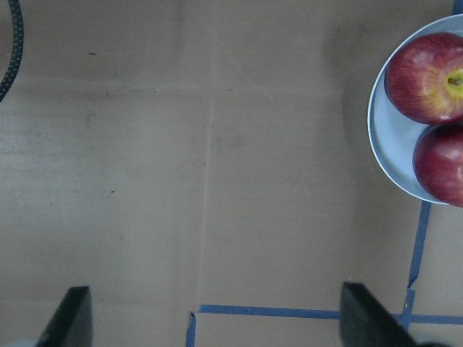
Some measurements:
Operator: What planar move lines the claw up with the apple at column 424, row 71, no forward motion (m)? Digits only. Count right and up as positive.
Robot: (+0.186, +0.104)
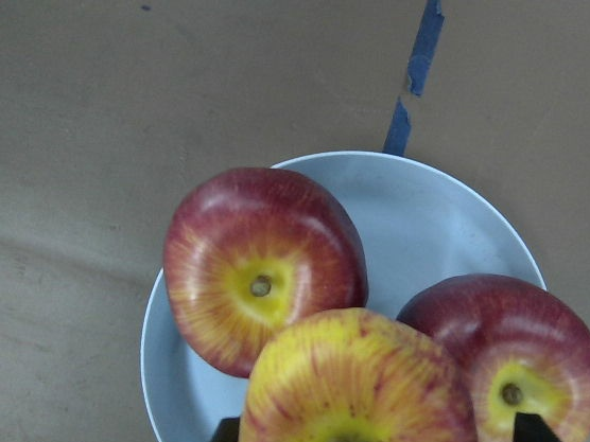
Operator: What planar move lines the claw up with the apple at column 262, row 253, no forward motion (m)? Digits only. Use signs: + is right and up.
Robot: (-0.038, +0.059)
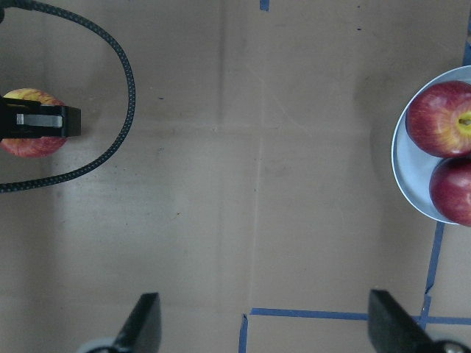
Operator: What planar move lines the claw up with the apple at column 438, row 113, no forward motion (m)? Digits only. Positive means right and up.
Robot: (+0.186, +0.104)
